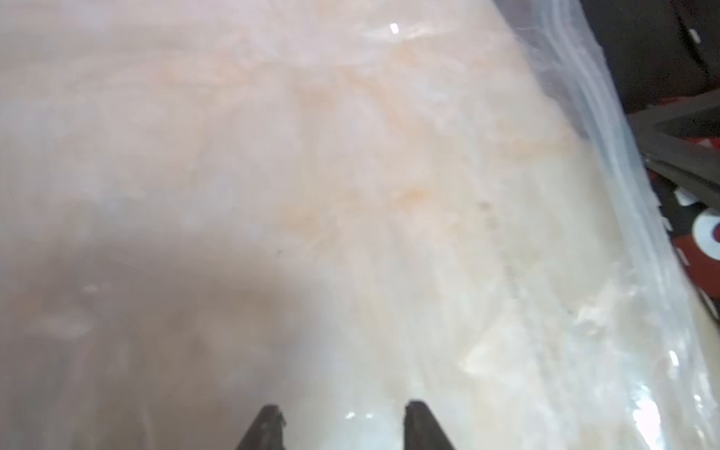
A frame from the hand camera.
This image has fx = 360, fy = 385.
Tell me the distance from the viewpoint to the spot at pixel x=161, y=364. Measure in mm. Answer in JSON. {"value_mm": 114}
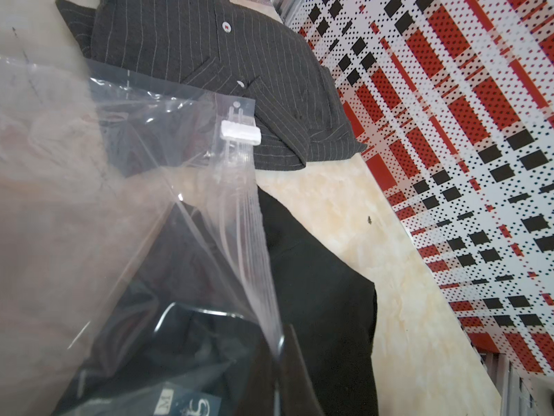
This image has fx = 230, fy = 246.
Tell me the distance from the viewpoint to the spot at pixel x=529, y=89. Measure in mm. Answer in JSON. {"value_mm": 297}
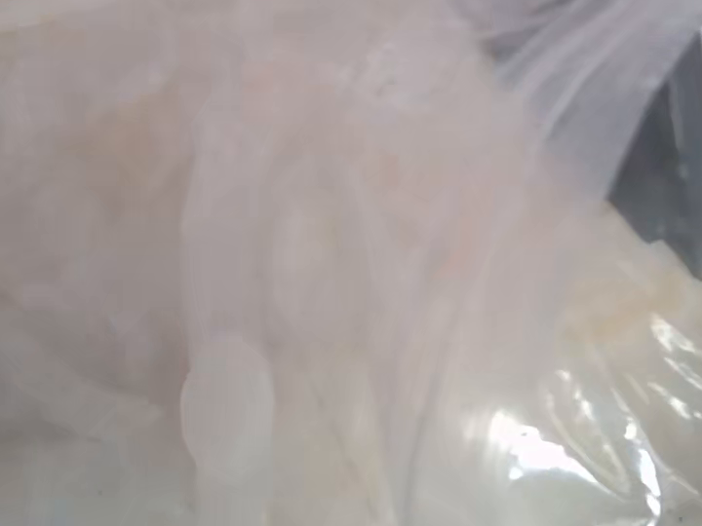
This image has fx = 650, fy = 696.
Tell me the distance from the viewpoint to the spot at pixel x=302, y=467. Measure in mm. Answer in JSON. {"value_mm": 290}
